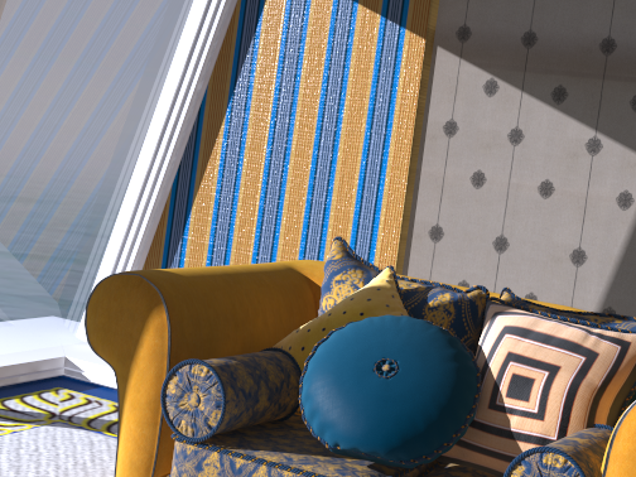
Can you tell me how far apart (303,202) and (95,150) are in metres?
25.4

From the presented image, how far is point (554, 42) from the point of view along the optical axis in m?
4.72

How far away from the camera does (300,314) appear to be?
3665 millimetres

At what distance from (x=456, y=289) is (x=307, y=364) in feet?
1.89

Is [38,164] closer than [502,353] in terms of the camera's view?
No

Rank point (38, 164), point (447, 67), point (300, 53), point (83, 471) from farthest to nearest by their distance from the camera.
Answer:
1. point (38, 164)
2. point (300, 53)
3. point (447, 67)
4. point (83, 471)

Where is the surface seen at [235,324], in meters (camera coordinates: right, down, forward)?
(-0.24, 0.25, 3.34)

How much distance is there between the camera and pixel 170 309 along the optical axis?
3108 millimetres

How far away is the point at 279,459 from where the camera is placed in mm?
2948

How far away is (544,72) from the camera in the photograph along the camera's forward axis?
187 inches

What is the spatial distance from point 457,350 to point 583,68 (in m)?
2.12

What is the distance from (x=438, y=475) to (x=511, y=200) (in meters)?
2.04

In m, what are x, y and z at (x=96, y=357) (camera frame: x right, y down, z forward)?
(-1.05, 0.57, 5.49)

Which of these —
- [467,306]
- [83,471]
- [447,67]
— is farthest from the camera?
[447,67]

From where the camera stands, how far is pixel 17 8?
28.0 m

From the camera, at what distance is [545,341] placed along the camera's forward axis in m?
2.98

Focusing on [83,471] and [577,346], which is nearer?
[577,346]

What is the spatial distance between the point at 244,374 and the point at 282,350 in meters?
0.25

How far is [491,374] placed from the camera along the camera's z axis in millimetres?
2957

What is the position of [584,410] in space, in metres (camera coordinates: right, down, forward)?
(0.68, 0.44, 2.84)

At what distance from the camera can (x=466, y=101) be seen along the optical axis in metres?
4.92

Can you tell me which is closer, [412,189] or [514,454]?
[514,454]

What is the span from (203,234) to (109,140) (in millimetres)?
25182
